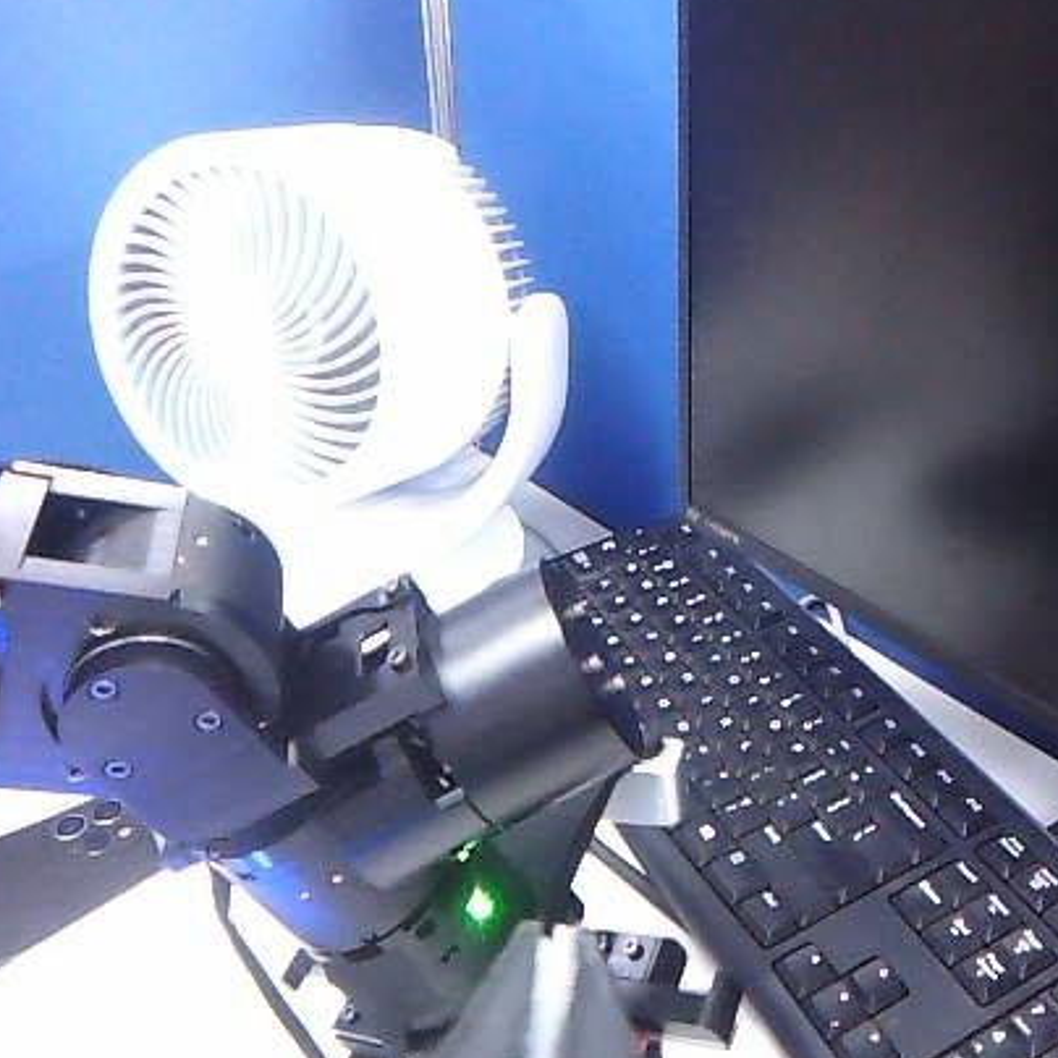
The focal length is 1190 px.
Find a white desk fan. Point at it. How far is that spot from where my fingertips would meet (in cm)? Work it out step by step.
Where the fingertips would meet: pixel (553, 944), depth ≈ 9.6 cm
White desk fan: pixel (315, 312), depth ≈ 58.9 cm
Forward = object depth - fingertip depth = 58.9 - 9.6 = 49.3 cm
Right of the fingertips ≈ -16.3 cm
Down from the fingertips ≈ -12.0 cm
Total distance = sqrt(forward^2 + right^2 + down^2) = sqrt(49.3^2 + (-16.3)^2 + (-12.0)^2) = 53.3 cm
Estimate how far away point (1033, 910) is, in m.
0.479
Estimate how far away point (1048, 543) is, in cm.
39.9
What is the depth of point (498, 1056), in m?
0.081
